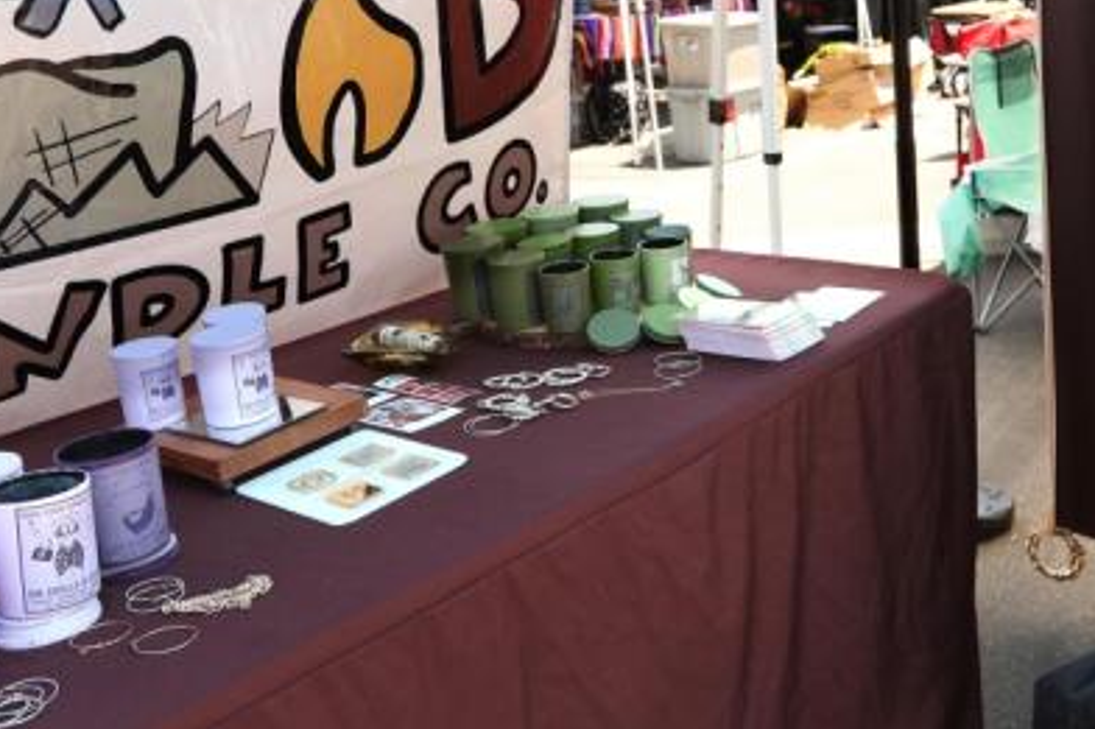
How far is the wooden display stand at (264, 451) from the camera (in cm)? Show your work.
Endpoints: (169, 472), (359, 390)
True size: about 21.6 cm
Size in pixels = sqrt((359 - 169)^2 + (472 - 390)^2) = 207 px
Focal length: about 1380 px
Distance = focal length * true size / size in pixels = 1380 * 21.6 / 207 = 144.0 cm
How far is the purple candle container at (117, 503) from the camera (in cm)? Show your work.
Endpoints: (100, 431), (148, 569)
True size: about 13.1 cm
Size in pixels = sqrt((148 - 100)^2 + (569 - 431)^2) = 146 px
Distance = focal length * true size / size in pixels = 1380 * 13.1 / 146 = 123.8 cm
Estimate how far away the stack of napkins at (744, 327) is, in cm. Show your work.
Endpoints: (681, 331), (825, 331)
True size: about 18.5 cm
Size in pixels = 825 - 681 = 144 px
Distance = focal length * true size / size in pixels = 1380 * 18.5 / 144 = 177.3 cm
